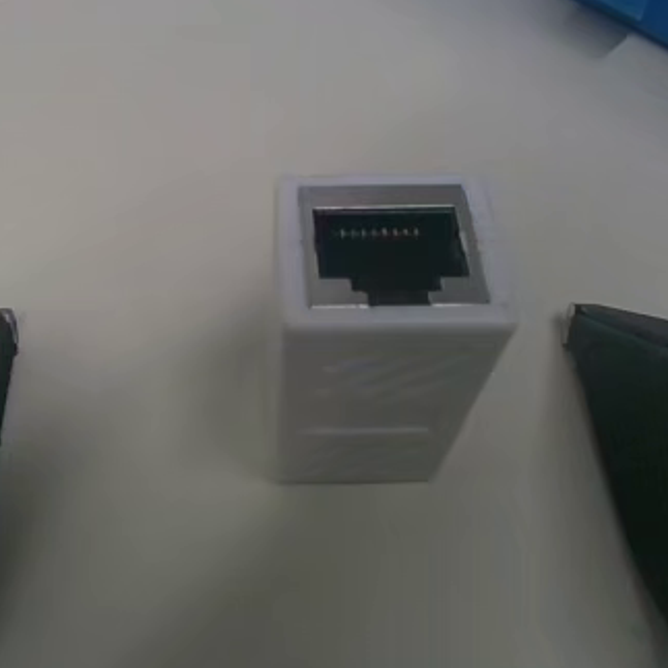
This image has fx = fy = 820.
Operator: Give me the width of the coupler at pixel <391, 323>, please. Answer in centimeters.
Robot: About 2.0 centimeters.
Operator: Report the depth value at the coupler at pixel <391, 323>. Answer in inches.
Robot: Around 2.9 inches.
